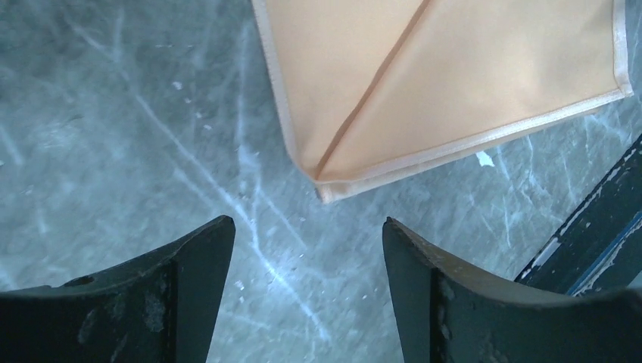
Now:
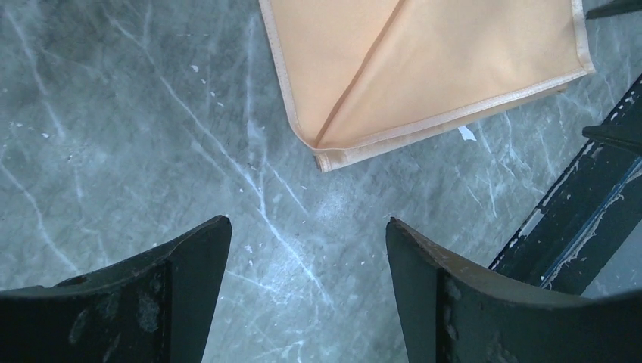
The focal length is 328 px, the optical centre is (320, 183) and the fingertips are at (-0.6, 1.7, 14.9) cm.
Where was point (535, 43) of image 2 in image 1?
[568, 60]
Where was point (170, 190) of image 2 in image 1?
[150, 223]
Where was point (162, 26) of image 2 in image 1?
[137, 35]
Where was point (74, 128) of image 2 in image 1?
[33, 155]
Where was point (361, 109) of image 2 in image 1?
[370, 134]
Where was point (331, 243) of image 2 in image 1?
[330, 277]
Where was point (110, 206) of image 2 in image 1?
[79, 242]
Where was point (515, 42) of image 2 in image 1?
[546, 59]
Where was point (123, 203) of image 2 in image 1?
[94, 238]
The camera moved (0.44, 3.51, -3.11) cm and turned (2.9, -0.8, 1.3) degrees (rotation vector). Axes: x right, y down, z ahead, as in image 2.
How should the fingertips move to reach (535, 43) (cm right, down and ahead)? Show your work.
Same point in image 1: (568, 60)
Lens distortion: small
Without the rotation = (568, 60) rotated by (-2.9, 0.8, -1.3) degrees = (568, 72)
Parallax in x = 568 − 535 = 33 px
Pixels from centre = 568 − 320 = 248 px
Depth = (focal length × move right − pixels from centre × move ahead) / parallax = (328 × 0.44 − 248 × (-3.11)) / 33 = (144.32 − (-771.28)) / 33 = 915.6 / 33 = 27.7 cm
Right of the camera ≈ 18.5 cm
Down from the camera ≈ -12.0 cm
Offset = (right, down, depth) − fingertips = (18.5, -12.0, 27.7) − (-0.6, 1.7, 14.9) = (19.1, -13.7, 12.8) cm
Would closing now pinch that exact spot? no
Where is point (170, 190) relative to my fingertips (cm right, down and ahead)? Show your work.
Same point in image 1: (150, 223)
Lens distortion: small
Without the rotation = (150, 223) rotated by (-2.9, 0.8, -1.3) degrees = (156, 243)
Parallax in y = 243 − 190 = 53 px
Pixels from centre = 243 − 183 = 60 px
Depth = (focal length × move down − pixels from centre × move ahead) / parallax = (328 × 3.51 − 60 × (-3.11)) / 53 = (1151.28 − (-186.6)) / 53 = 1337.88 / 53 = 25.2 cm
Right of the camera = (x − centre x) × depth / focal length = (170 − 320) × 25.2 / 328 = -11.5 cm
Down from the camera = (y − centre y) × depth / focal length = (190 − 183) × 25.2 / 328 = 0.5 cm
Offset = (right, down, depth) − fingertips = (-11.5, 0.5, 25.2) − (-0.6, 1.7, 14.9) = (-10.9, -1.2, 10.3) cm
Would closing now pinch that exact spot? no
